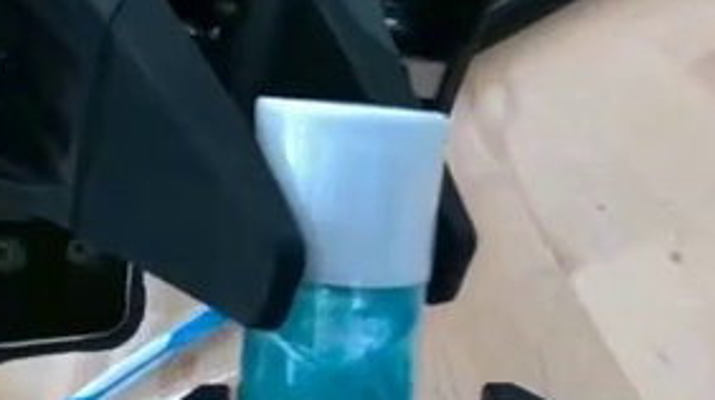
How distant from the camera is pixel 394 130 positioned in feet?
0.298

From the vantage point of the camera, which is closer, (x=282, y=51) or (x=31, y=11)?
(x=31, y=11)

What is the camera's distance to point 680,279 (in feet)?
1.012

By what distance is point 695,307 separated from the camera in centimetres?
29.6

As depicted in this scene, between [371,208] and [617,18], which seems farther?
[617,18]

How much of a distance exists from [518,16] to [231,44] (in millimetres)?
381

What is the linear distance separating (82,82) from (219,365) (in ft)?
0.995

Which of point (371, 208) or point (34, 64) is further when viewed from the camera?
point (34, 64)

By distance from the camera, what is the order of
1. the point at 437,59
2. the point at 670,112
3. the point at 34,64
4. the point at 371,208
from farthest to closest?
the point at 670,112, the point at 437,59, the point at 34,64, the point at 371,208

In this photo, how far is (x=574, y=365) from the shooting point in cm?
29.9

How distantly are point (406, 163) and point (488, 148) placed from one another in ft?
1.129

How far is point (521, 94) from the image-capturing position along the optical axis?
452 millimetres

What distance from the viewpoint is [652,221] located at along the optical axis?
0.338 meters

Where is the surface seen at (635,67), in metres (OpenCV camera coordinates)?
(0.135, -0.064, 0.425)

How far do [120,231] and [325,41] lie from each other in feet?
0.141

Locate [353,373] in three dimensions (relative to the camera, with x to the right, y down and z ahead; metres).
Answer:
(-0.001, 0.020, 0.091)

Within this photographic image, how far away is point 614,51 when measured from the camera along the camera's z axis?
443mm

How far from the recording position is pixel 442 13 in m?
0.204

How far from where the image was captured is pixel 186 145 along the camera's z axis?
92 millimetres

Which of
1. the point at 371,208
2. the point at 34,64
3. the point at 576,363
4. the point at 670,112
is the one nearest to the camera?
the point at 371,208

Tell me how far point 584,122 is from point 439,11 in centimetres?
22.3

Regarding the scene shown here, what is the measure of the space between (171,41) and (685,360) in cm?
23.5

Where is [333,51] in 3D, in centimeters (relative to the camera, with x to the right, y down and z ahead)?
(-0.4, -2.1, 12.2)
